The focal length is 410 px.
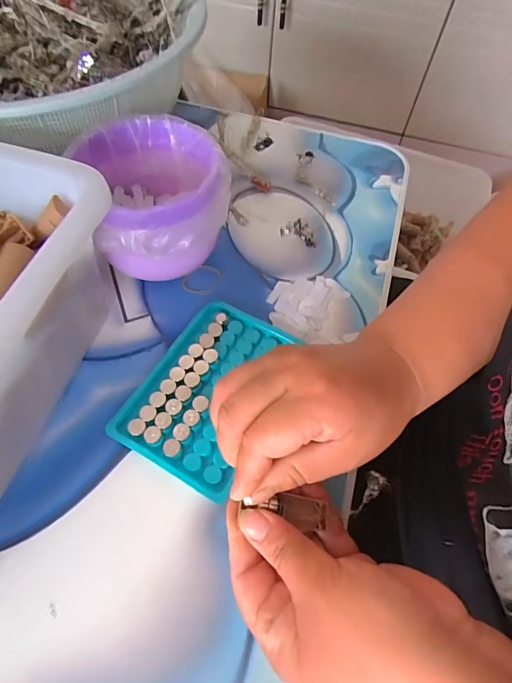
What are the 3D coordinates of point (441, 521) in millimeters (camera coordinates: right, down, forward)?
(126, 123, 280)

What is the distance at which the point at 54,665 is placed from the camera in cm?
21.6

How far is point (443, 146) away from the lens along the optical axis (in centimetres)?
112.9

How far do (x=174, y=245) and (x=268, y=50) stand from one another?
0.992 m

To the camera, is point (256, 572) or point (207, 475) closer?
point (256, 572)

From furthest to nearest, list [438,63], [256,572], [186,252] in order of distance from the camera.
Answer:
1. [438,63]
2. [186,252]
3. [256,572]

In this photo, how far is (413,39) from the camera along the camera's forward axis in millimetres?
971

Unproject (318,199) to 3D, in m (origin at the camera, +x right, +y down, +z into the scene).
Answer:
(0.061, -0.139, 0.403)

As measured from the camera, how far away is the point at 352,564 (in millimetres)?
190

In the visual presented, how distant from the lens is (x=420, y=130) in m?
1.112

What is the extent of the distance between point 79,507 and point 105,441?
4.3cm

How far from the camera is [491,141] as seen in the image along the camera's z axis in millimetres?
1094

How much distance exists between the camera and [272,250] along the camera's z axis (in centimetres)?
37.1

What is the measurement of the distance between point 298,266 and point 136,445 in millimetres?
201

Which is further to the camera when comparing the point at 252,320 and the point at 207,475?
the point at 252,320

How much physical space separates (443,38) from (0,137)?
1.018 metres

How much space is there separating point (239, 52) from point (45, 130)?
0.923 m

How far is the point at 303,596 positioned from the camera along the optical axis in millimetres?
186

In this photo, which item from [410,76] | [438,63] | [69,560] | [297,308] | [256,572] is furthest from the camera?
[410,76]

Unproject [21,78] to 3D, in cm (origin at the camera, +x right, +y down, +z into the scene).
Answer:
(-19.6, -22.0, 34.4)

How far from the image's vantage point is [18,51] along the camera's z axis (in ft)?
1.143

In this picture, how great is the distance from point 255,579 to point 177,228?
22.1 centimetres

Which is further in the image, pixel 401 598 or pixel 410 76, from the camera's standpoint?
pixel 410 76
